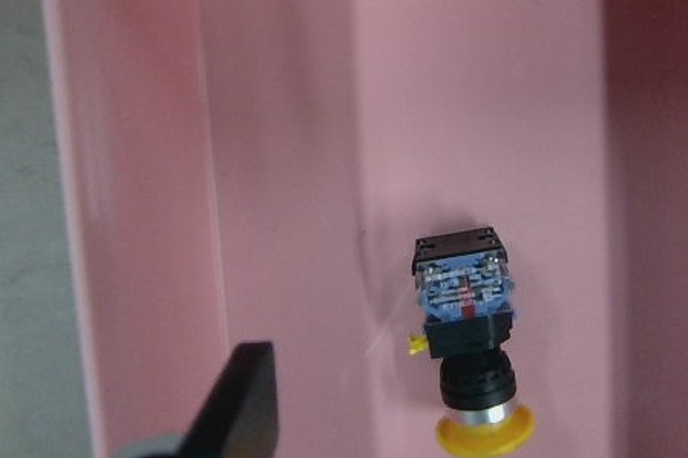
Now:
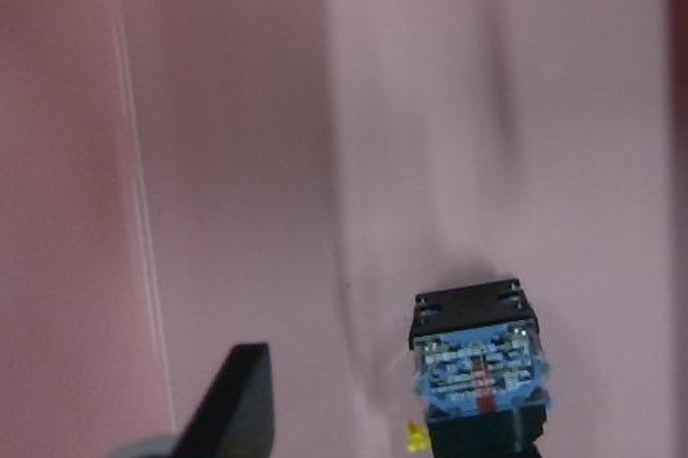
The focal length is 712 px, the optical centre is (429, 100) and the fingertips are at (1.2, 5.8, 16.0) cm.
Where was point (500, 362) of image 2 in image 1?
[479, 281]
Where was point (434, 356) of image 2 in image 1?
[431, 276]
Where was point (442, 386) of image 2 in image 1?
[436, 299]
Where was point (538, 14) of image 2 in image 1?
[508, 29]
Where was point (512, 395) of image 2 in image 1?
[487, 305]
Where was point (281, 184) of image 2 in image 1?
[316, 156]
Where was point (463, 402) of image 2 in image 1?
[452, 310]
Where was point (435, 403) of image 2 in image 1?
[431, 311]
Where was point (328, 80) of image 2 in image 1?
[353, 78]
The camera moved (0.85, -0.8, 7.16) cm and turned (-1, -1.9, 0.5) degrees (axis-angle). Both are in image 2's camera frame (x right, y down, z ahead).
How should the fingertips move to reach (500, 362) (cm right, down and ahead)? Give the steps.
In image 1: (479, 281)
Lens distortion: small
Without the rotation = (479, 281) rotated by (1, 1.9, -0.5) degrees = (504, 268)
Parallax in y = 268 − 362 = -94 px
Pixels from centre = 268 − 100 = 168 px
Depth = (focal length × move down − pixels from centre × move ahead) ÷ parallax = (712 × (-0.8) − 168 × 7.16) ÷ (-94) = (-569.6 − 1202.88) ÷ (-94) = -1772.48 ÷ (-94) = 18.9 cm
Right of the camera = (x − centre x) × depth ÷ focal length = (500 − 429) × 18.9 ÷ 712 = 1.9 cm
Down from the camera = (y − centre y) × depth ÷ focal length = (362 − 100) × 18.9 ÷ 712 = 7.0 cm
Offset = (right, down, depth) − fingertips = (1.9, 7.0, 18.9) − (1.2, 5.8, 16.0) = (0.7, 1.2, 2.9) cm
Between the fingers? no
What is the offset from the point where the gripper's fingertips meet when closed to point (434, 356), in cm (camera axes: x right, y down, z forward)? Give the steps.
In image 1: (431, 276)
Lens distortion: small
Without the rotation = (431, 276) rotated by (1, 1.9, -0.5) degrees = (456, 263)
Parallax in y = 263 − 356 = -93 px
Pixels from centre = 263 − 100 = 163 px
Depth = (focal length × move down − pixels from centre × move ahead) ÷ parallax = (712 × (-0.8) − 163 × 7.16) ÷ (-93) = (-569.6 − 1167.08) ÷ (-93) = -1736.68 ÷ (-93) = 18.7 cm
Right of the camera = (x − centre x) × depth ÷ focal length = (434 − 429) × 18.7 ÷ 712 = 0.1 cm
Down from the camera = (y − centre y) × depth ÷ focal length = (356 − 100) × 18.7 ÷ 712 = 6.7 cm
Offset = (right, down, depth) − fingertips = (0.1, 6.7, 18.7) − (1.2, 5.8, 16.0) = (-1.1, 0.9, 2.7) cm
Between the fingers? no
